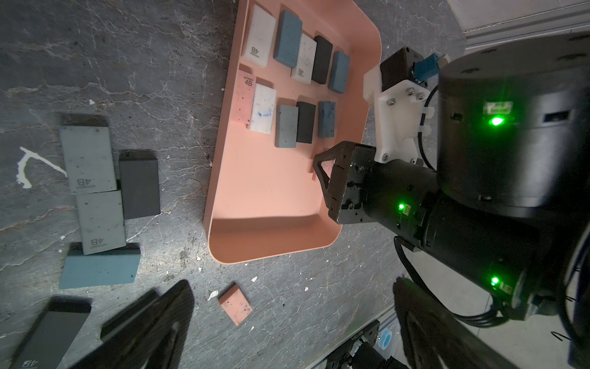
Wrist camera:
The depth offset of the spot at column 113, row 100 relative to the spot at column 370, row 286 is -33 centimeters.
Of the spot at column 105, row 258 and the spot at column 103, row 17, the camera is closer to the spot at column 103, row 17.
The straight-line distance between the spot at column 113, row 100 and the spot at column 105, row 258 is 11 centimeters.
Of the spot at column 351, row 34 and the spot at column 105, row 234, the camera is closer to the spot at column 105, row 234.
